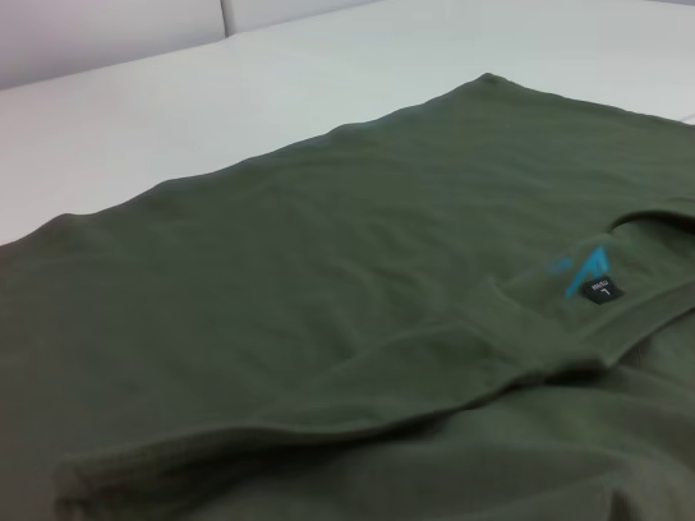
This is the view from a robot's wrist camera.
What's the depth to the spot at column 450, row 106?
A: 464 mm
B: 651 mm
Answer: B
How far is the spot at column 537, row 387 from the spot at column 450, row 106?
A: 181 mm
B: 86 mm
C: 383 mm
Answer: C
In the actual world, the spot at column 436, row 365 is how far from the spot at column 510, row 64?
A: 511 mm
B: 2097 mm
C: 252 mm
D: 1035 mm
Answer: A
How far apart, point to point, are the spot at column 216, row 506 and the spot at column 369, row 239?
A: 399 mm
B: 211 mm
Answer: B
